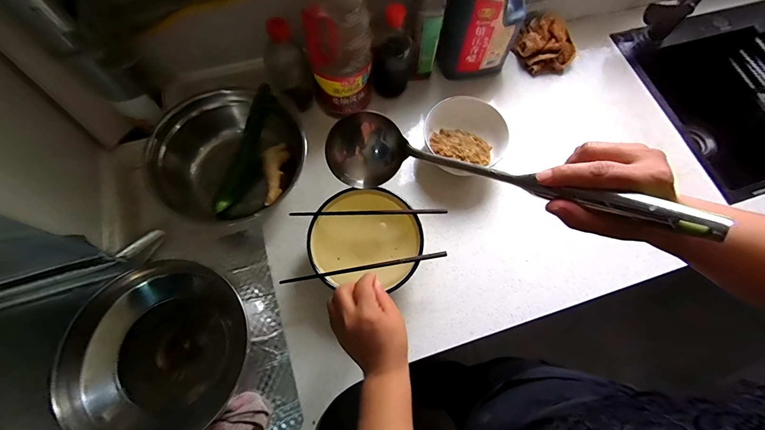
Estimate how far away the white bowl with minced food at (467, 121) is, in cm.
64.8
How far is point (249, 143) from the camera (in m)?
0.597
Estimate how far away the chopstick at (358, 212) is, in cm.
54.3
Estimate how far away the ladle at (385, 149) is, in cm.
32.7
